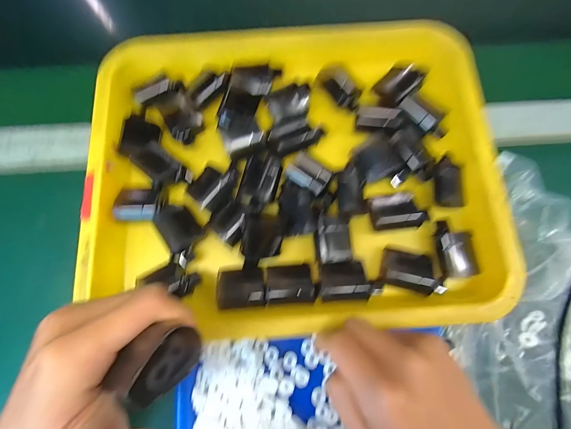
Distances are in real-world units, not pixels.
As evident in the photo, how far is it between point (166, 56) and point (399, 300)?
34.1 centimetres

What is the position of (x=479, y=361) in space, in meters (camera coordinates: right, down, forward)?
(0.188, 0.143, 0.257)

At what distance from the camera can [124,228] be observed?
259mm

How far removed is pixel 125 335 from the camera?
13.1 cm

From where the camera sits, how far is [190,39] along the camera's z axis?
283 millimetres

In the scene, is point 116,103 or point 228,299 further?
point 116,103

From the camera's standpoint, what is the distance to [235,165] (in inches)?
10.43

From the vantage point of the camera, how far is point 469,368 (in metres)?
0.256

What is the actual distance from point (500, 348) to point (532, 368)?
0.027m

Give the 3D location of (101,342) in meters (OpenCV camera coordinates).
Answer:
(-0.086, 0.060, 0.124)

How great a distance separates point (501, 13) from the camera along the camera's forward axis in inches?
29.20

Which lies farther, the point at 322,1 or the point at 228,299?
the point at 322,1

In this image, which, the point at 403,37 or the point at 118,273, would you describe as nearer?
the point at 118,273

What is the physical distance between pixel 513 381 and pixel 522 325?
2.23 inches

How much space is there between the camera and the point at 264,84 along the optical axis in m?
0.281

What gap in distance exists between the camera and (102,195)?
0.806ft

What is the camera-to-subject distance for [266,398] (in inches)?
9.95

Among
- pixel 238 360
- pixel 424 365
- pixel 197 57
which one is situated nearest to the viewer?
pixel 424 365

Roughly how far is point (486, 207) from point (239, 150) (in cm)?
23.9

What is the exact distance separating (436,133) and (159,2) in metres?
2.159

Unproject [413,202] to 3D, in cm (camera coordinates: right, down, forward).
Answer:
(12.0, -1.1, 24.9)

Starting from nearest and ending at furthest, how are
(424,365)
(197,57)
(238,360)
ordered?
(424,365)
(238,360)
(197,57)
